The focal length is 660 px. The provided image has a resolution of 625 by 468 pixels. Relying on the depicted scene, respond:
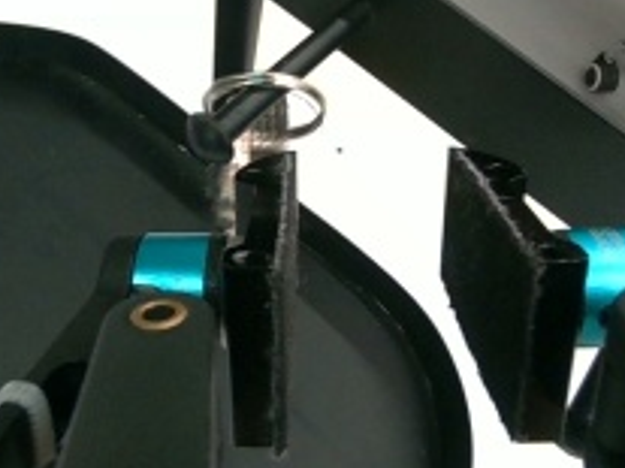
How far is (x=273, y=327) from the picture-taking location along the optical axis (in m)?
0.077

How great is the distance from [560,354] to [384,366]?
19.7 cm

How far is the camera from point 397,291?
264mm

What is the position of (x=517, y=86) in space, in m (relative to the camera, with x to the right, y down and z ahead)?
(0.034, -0.025, 0.109)

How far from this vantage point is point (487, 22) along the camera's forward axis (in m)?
1.278

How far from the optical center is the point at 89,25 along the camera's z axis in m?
0.312

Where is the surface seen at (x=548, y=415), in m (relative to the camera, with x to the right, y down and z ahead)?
(0.028, 0.021, 0.080)

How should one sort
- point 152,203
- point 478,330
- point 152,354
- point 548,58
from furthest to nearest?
point 548,58
point 152,203
point 478,330
point 152,354

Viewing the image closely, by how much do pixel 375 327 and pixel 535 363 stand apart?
0.196 meters

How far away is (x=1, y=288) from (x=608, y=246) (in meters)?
0.243

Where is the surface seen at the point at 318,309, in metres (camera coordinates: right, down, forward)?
(0.002, 0.030, 0.271)

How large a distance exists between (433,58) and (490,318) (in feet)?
0.163

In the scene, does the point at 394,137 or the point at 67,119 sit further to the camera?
the point at 394,137

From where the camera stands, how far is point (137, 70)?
30.9 cm

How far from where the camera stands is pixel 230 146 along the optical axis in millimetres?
79

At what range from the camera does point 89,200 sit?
0.920 feet

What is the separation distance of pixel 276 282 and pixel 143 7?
11.23 inches

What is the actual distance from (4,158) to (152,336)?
24.7cm

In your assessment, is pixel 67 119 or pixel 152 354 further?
pixel 67 119

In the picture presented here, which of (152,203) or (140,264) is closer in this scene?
(140,264)

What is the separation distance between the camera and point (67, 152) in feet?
0.938

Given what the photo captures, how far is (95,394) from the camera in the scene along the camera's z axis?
59mm

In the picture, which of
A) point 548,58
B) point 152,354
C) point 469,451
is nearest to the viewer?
point 152,354
